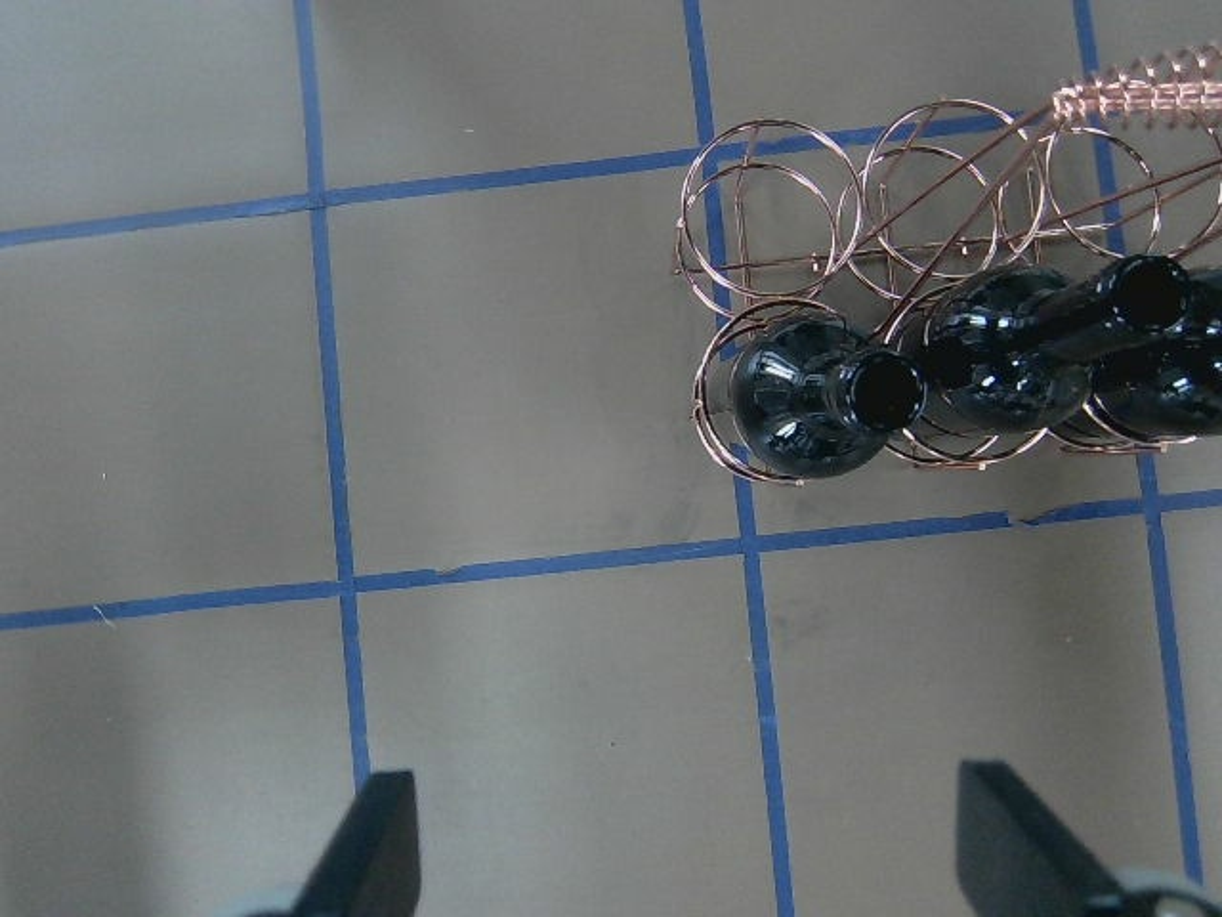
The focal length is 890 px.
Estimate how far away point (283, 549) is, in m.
0.538
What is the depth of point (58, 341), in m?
0.547
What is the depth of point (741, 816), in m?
0.522
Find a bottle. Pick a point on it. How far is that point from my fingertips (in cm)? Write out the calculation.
Where the fingertips would meet: pixel (680, 778), depth ≈ 16.0 cm
Bottle: pixel (1007, 348), depth ≈ 35.3 cm
Ahead = object depth − fingertip depth = 35.3 − 16.0 = 19.3 cm
Right of the fingertips ≈ 14.4 cm
Down from the fingertips ≈ -10.1 cm
Distance = √(ahead² + right² + down²) = √(19.3² + 14.4² + (-10.1)²) = 26.1 cm
